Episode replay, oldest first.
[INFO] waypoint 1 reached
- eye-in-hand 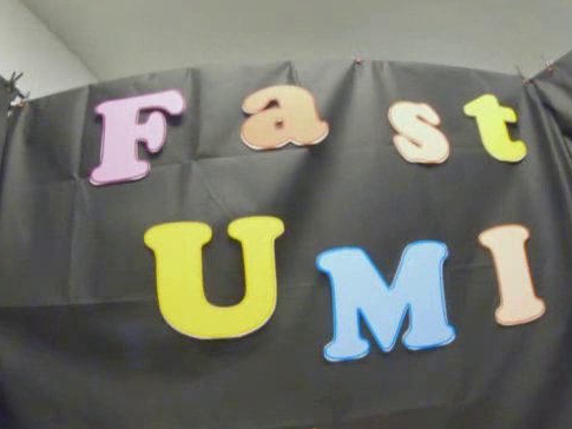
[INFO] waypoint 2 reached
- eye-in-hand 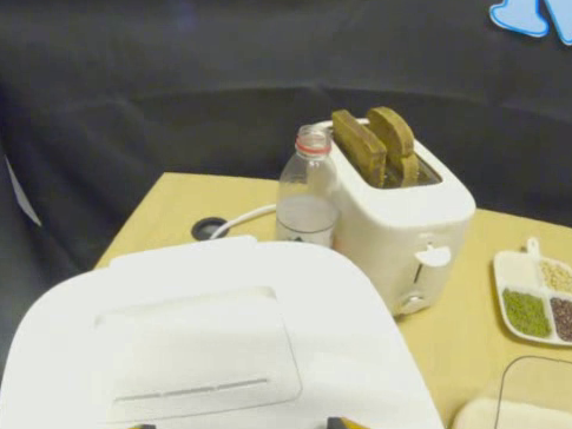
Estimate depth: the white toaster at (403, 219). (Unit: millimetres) 344 millimeters
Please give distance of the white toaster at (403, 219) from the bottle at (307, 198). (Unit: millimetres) 105 millimeters
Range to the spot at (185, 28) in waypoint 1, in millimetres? 2480 millimeters
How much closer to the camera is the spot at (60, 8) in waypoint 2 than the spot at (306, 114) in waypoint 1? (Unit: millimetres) 640 millimeters
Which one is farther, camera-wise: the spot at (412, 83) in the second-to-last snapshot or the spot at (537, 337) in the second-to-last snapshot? The spot at (412, 83) in the second-to-last snapshot
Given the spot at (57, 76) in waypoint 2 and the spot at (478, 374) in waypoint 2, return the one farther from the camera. The spot at (57, 76) in waypoint 2
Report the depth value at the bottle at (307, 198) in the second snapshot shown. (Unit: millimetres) 395 millimeters
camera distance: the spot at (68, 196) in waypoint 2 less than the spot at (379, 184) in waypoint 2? No
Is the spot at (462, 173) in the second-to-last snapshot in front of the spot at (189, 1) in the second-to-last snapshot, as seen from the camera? Yes
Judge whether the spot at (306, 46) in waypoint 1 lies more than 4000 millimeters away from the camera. No
